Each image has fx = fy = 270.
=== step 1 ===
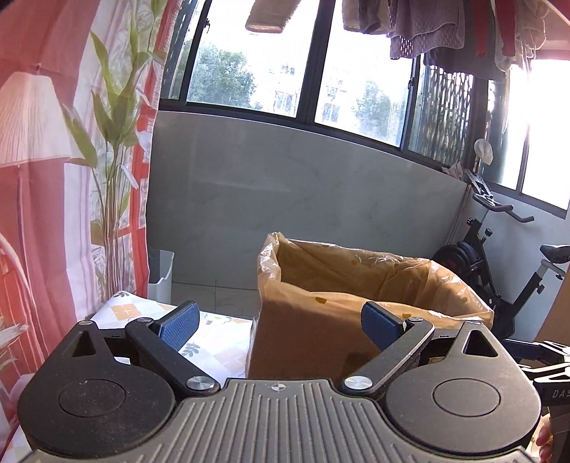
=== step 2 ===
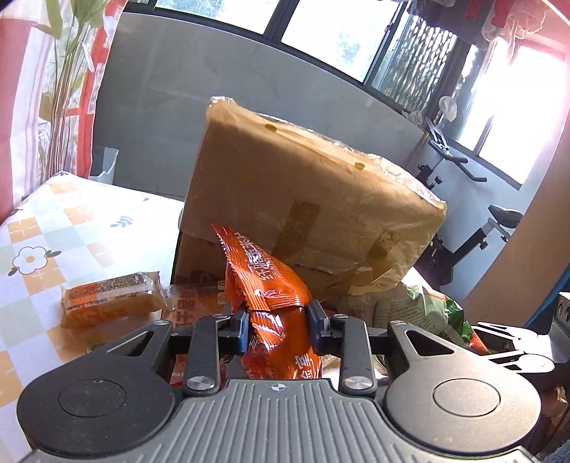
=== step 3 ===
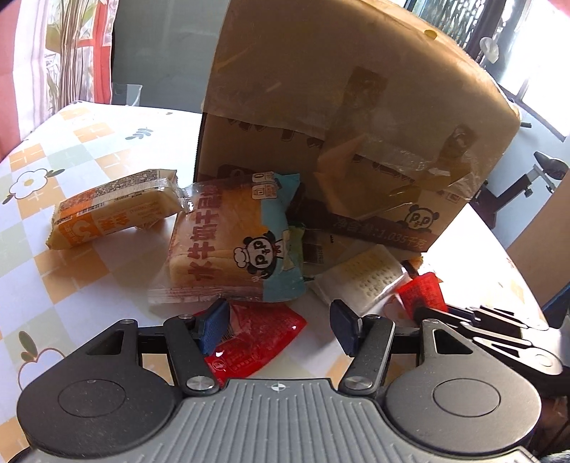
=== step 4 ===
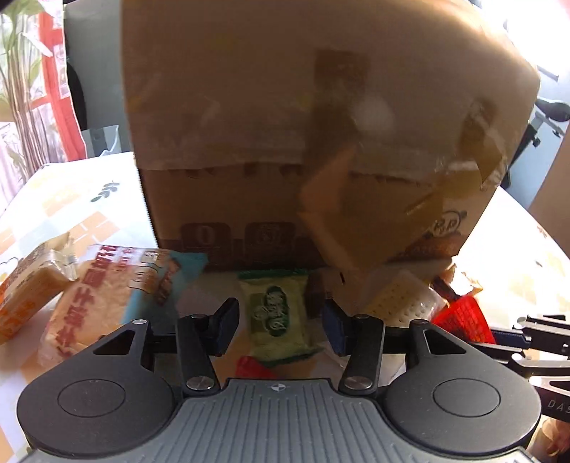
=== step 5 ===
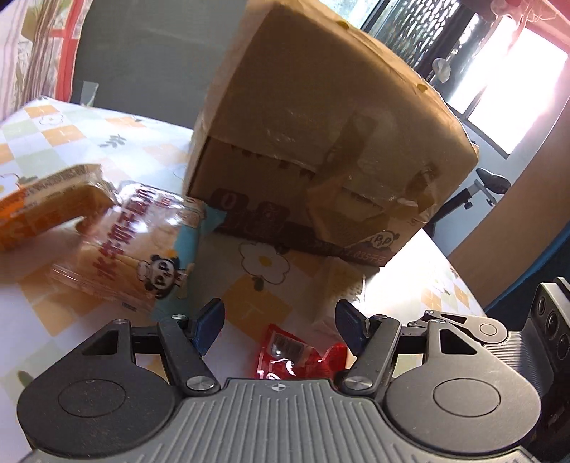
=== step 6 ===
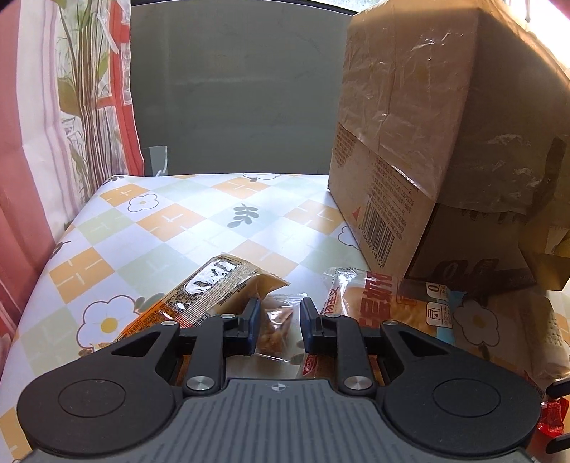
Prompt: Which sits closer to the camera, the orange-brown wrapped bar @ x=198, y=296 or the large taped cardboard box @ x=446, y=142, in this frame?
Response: The large taped cardboard box

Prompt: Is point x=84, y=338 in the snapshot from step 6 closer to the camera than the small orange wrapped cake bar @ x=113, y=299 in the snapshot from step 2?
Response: Yep

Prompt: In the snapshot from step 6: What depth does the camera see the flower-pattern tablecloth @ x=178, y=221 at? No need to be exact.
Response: 0.3 m

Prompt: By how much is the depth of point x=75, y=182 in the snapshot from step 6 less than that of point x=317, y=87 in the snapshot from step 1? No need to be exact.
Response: 1.2 m

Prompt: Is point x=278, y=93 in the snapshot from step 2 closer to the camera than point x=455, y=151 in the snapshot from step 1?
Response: Yep

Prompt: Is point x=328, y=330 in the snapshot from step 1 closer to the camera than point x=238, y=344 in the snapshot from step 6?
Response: Nope

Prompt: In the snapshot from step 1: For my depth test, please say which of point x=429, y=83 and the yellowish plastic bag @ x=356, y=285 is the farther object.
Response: Point x=429, y=83

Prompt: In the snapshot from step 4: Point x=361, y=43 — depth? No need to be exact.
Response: 0.1 m

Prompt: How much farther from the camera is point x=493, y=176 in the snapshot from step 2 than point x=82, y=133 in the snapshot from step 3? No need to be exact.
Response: 1.1 m

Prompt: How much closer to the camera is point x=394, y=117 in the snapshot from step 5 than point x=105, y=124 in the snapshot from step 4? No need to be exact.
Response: 0.8 m

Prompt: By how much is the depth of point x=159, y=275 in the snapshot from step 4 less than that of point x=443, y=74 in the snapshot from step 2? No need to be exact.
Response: 1.6 m

